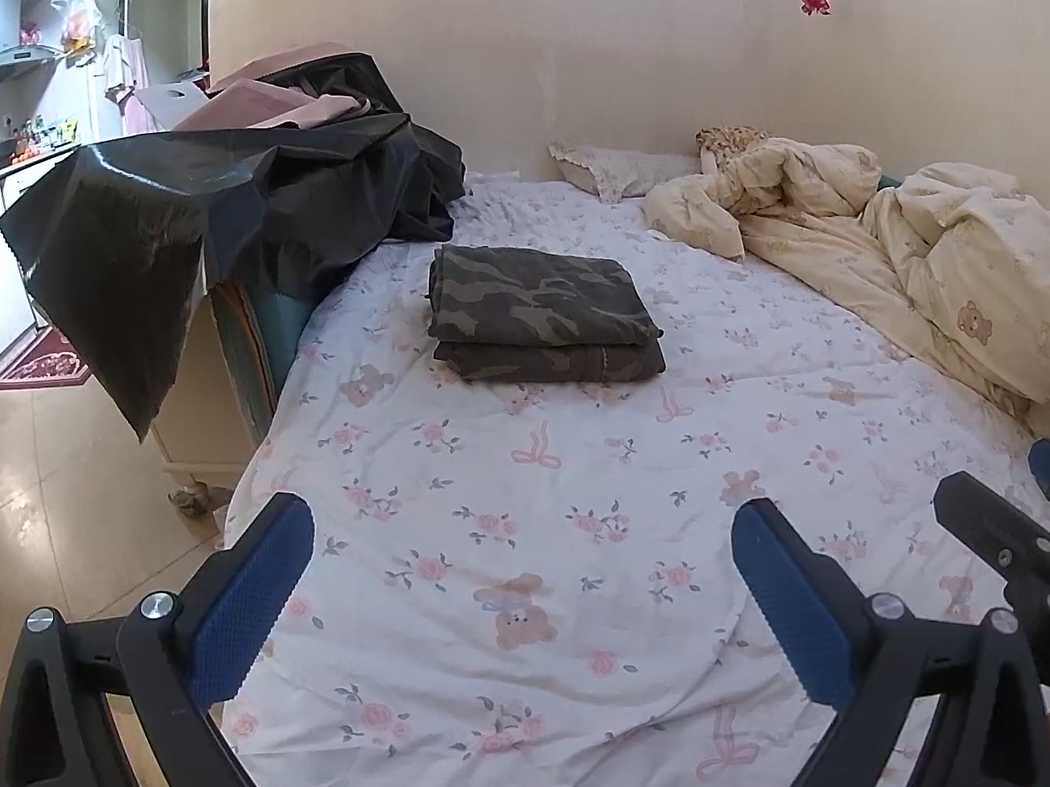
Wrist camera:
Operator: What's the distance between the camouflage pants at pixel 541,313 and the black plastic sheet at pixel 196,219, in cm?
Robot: Close to 36 cm.
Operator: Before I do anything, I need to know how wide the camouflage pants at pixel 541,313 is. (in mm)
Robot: Close to 238 mm.
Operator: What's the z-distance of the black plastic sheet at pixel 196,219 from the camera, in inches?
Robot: 14 in.
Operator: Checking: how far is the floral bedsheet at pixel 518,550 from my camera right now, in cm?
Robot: Around 35 cm.
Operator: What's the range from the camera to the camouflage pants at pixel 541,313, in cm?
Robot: 52 cm from the camera.
